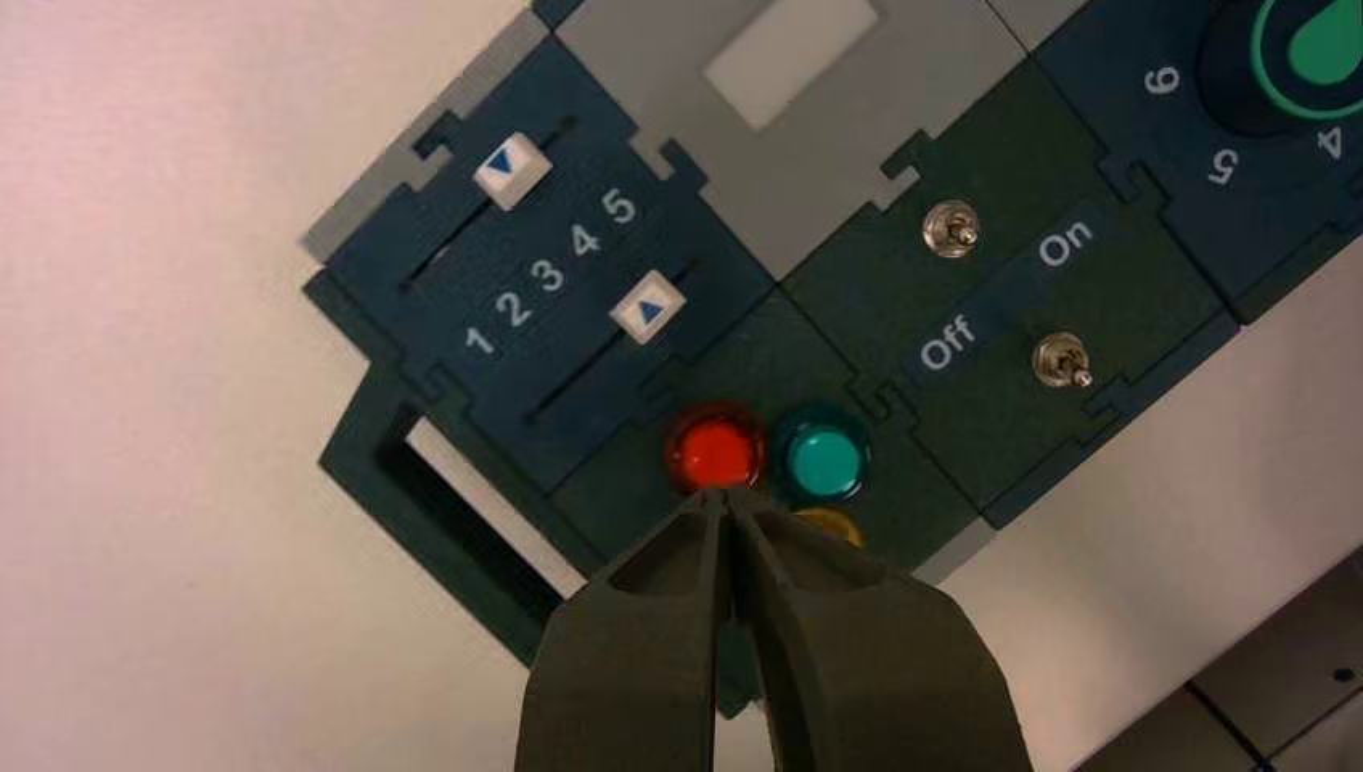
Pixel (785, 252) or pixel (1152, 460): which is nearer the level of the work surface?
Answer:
pixel (1152, 460)
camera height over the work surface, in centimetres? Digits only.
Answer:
29.8
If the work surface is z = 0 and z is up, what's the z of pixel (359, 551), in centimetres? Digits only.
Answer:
0.0
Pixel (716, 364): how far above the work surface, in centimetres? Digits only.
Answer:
8.4
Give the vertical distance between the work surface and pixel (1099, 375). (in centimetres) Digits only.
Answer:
8.3
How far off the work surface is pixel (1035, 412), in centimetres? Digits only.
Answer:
8.3
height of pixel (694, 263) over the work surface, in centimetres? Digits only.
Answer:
8.4
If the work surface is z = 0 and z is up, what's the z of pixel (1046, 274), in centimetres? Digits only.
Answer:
8.4
